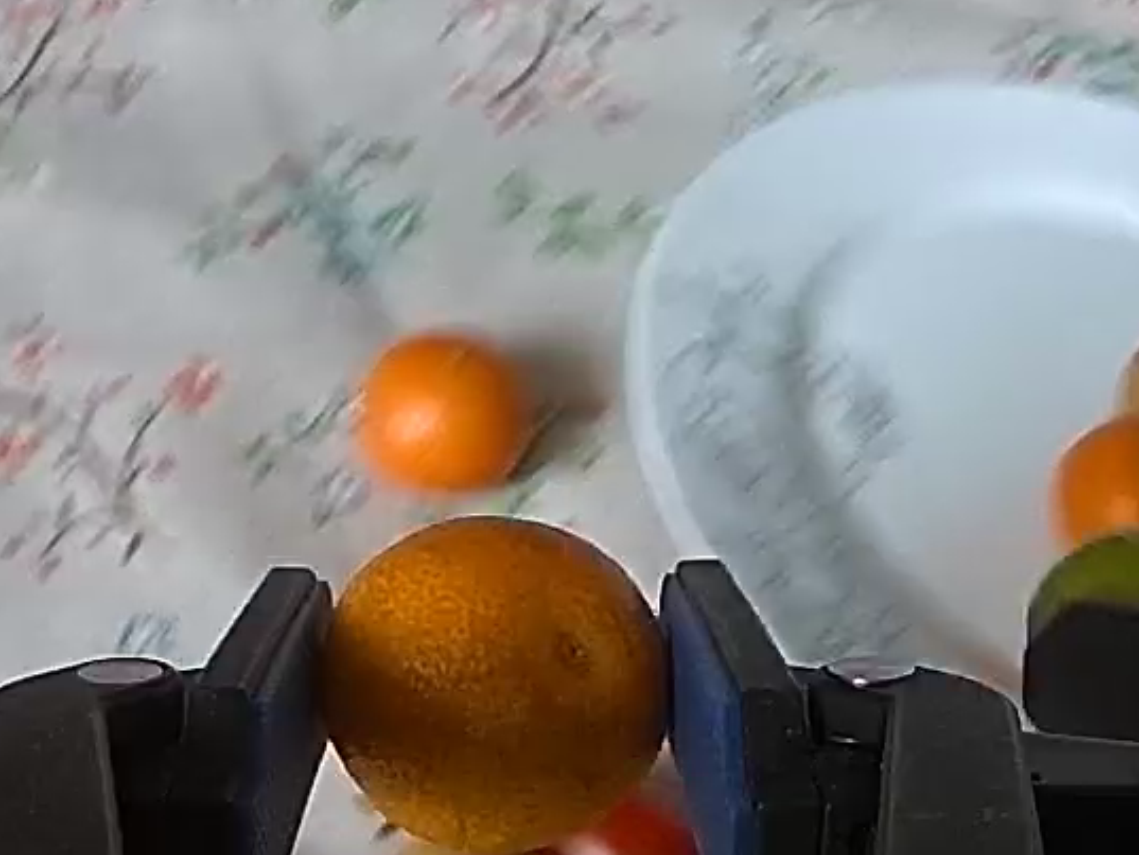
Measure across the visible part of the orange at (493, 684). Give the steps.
Physical span ≈ 3.1 cm
Opposite edges: (493, 518), (493, 853)
Apparent span = 853 − 518 = 335 px
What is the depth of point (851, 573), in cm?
26.5
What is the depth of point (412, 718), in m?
0.13
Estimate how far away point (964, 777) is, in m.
0.09
